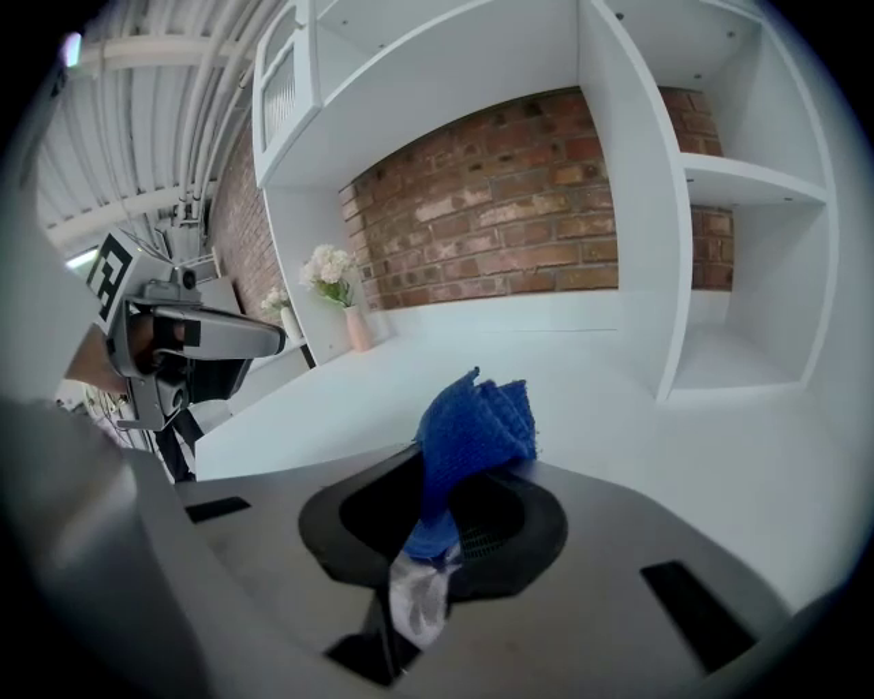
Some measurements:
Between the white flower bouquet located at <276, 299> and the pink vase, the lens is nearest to the pink vase.
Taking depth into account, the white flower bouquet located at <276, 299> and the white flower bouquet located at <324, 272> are 0.895m apart.
